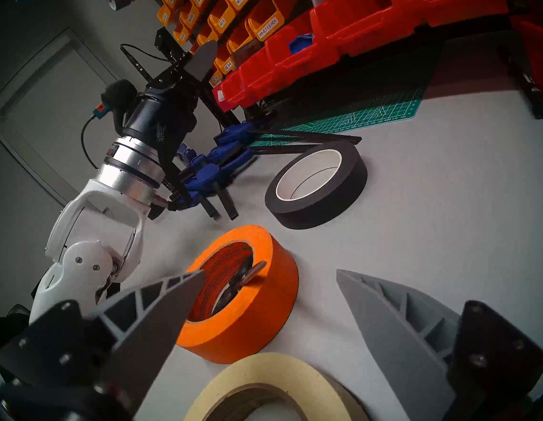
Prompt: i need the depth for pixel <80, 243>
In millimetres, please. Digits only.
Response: 216

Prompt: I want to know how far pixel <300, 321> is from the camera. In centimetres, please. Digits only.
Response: 15.7

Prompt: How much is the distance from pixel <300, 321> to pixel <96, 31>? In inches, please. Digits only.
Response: 97.4

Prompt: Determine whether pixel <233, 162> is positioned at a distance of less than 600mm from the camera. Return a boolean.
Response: True

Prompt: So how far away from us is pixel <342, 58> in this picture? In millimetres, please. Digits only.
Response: 512

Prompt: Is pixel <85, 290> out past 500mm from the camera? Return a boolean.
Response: False

